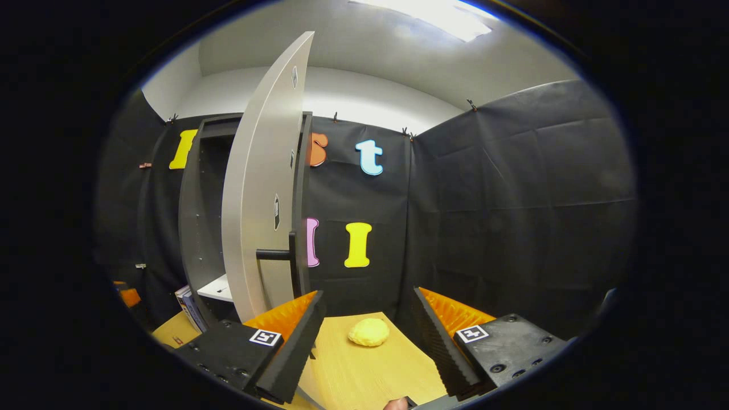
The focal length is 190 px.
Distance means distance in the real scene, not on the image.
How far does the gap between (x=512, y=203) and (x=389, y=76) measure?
192.3 centimetres

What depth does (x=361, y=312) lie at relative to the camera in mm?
1113

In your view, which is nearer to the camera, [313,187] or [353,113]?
[313,187]

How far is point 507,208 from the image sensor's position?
2.013 feet

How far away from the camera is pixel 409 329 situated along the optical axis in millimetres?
1051

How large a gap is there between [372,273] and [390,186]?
0.680m

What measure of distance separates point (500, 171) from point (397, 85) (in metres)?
1.626

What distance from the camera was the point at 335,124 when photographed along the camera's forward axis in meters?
1.107

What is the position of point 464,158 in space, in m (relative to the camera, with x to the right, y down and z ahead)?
(0.532, -0.312, 0.845)

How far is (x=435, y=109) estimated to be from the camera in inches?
64.45

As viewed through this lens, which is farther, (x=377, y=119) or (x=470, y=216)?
(x=377, y=119)

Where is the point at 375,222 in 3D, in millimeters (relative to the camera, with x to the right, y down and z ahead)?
(64, 98, 1172)

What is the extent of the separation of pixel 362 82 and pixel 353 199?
1354 millimetres

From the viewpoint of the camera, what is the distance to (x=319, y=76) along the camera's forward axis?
1228 millimetres

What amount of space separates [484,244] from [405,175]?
30.74 inches

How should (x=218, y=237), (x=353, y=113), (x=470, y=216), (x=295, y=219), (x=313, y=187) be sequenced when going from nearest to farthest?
(x=295, y=219) < (x=218, y=237) < (x=470, y=216) < (x=313, y=187) < (x=353, y=113)

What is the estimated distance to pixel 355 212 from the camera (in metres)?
1.131

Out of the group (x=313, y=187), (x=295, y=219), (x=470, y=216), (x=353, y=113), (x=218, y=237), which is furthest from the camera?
(x=353, y=113)

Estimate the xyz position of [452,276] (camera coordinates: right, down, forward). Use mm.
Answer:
(466, 412, 840)

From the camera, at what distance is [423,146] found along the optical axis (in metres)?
1.173

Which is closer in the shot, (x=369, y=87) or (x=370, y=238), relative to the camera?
(x=370, y=238)

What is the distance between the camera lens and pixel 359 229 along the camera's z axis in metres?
1.136

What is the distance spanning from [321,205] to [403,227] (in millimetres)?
579
